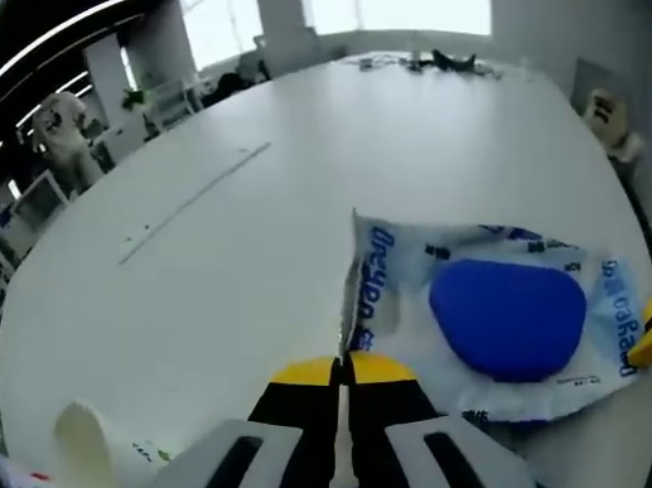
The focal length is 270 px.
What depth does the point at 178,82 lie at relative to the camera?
2437 millimetres

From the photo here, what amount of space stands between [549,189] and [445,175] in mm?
136

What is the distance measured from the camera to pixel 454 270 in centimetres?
14.7

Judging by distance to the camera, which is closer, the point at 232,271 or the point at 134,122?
the point at 232,271

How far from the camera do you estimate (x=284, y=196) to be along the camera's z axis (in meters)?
0.294

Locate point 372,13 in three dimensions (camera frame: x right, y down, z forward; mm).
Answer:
(374, -1955, 1616)

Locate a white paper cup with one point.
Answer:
(93, 462)

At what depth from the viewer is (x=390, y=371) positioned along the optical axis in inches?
3.45

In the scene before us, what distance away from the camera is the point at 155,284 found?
23.0 centimetres

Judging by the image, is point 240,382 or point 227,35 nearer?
point 240,382

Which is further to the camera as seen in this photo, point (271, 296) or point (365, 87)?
point (365, 87)

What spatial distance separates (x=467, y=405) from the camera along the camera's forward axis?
97 millimetres

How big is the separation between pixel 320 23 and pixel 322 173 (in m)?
2.529

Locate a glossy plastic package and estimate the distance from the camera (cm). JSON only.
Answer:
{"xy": [497, 317], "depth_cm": 12.0}

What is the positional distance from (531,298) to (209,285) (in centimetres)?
24.2

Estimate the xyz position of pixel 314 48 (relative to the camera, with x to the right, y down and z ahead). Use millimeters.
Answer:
(-76, -1133, 1254)

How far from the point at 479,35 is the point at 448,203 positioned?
2126 mm

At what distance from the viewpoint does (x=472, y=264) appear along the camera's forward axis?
146 mm

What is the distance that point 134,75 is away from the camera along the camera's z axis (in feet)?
11.421

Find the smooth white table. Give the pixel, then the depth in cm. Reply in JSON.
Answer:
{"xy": [283, 184], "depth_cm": 31.1}
